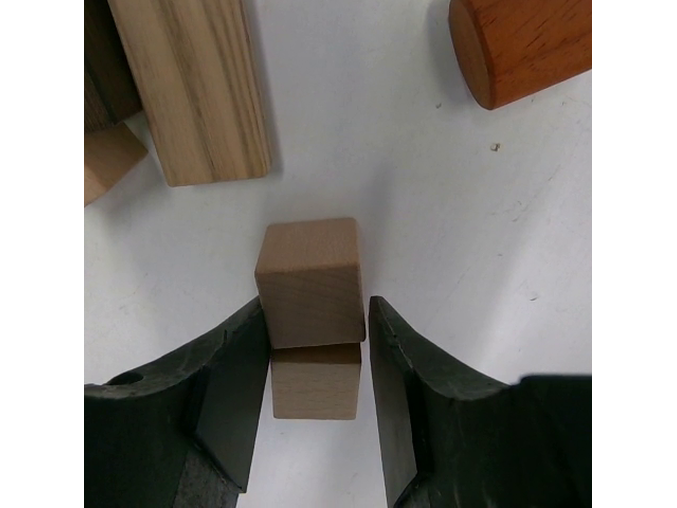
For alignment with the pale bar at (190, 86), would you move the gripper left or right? left
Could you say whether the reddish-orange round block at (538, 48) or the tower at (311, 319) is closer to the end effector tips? tower
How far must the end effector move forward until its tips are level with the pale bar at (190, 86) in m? 0.018
